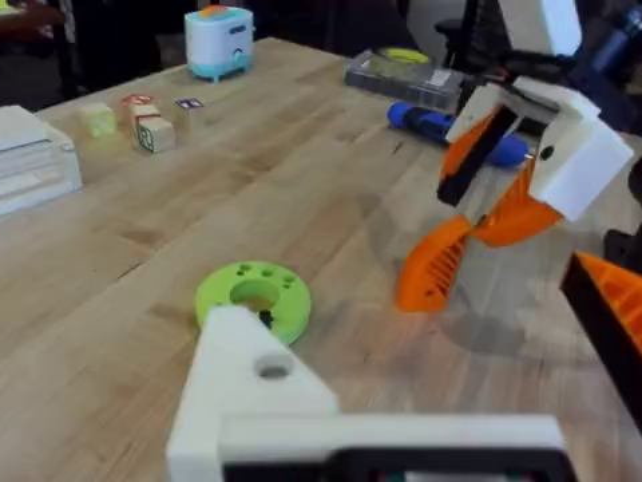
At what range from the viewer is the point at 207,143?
0.625 meters

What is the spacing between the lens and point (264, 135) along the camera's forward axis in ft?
2.169

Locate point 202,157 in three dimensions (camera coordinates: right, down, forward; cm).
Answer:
(-14.2, -10.1, 59.3)

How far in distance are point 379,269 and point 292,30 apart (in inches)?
59.95

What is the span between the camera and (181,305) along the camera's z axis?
391mm

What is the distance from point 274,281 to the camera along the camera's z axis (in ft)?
1.304

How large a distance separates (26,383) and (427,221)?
0.389 metres

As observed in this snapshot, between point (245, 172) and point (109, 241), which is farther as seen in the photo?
point (245, 172)

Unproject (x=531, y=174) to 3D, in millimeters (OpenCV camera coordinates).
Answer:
(134, -42, 304)

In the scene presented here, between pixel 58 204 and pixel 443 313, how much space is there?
14.94 inches

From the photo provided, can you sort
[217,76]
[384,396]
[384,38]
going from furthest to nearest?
1. [384,38]
2. [217,76]
3. [384,396]

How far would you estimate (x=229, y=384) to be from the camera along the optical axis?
133 mm

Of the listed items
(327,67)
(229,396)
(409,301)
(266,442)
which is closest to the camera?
(266,442)

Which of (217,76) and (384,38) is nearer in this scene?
(217,76)

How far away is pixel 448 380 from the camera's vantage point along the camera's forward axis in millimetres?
357

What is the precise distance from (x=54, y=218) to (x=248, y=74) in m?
0.490

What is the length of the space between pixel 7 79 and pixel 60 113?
2826 millimetres

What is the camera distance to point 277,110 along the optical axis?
2.415 ft

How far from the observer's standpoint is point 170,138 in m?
0.592

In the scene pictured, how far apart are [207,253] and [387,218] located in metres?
0.196

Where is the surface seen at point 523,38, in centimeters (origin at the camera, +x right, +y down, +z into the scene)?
(13.5, -13.5, 32.2)

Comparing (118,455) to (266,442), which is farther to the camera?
(118,455)

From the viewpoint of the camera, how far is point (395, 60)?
85.3 centimetres
